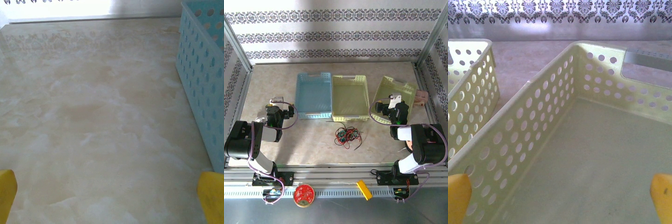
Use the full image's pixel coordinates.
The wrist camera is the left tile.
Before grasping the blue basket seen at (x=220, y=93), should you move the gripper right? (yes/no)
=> yes
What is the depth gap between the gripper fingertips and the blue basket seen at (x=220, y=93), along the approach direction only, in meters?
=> 0.060 m
